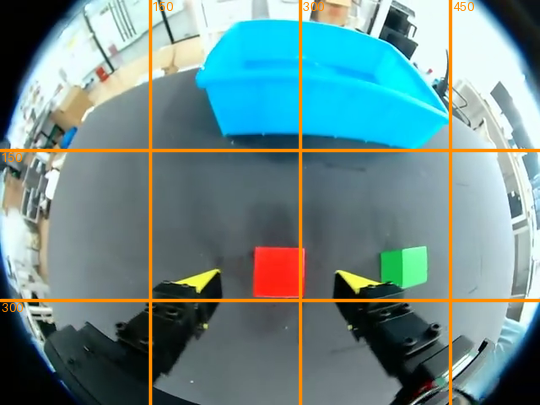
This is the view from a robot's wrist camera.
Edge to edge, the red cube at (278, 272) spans 30 mm.
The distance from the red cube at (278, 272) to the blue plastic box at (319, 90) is 122 mm.
